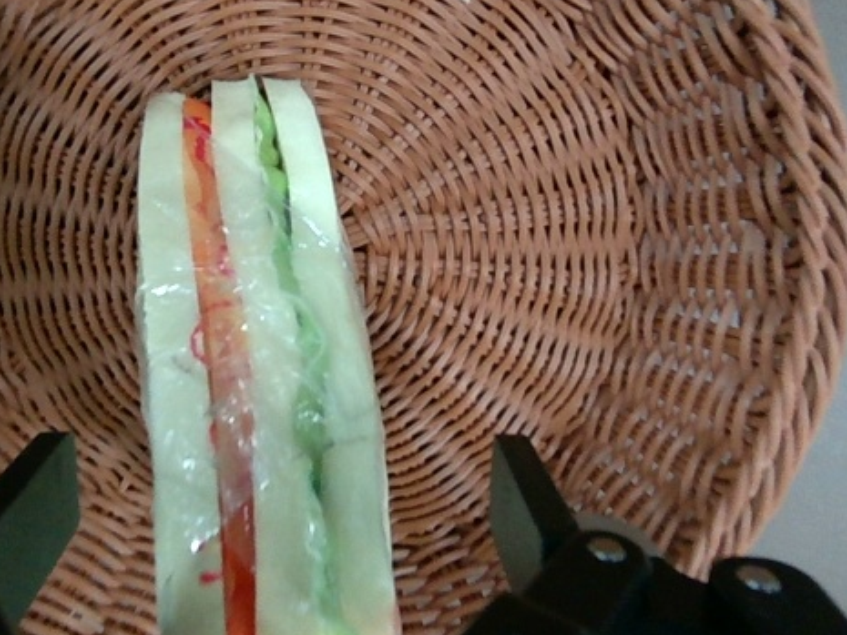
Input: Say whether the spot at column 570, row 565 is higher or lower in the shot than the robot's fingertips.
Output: lower
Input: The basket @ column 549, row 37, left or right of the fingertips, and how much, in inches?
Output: 3.0 to the right
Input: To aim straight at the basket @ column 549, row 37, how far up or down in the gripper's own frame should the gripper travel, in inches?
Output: 3.9 up
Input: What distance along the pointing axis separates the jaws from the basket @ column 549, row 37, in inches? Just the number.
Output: 2.8
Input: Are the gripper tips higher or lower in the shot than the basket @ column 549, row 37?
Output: lower
